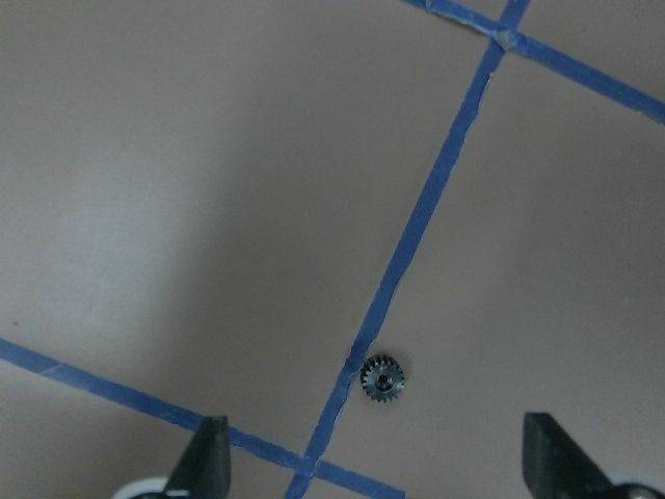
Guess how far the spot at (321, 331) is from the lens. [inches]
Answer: 9.5 inches
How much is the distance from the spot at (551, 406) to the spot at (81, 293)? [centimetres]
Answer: 24.6 centimetres
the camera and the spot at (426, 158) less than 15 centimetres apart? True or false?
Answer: false
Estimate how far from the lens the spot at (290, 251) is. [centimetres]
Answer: 23.7 centimetres
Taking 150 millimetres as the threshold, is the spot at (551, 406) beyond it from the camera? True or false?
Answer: true
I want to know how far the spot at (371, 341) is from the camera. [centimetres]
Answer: 24.4 centimetres
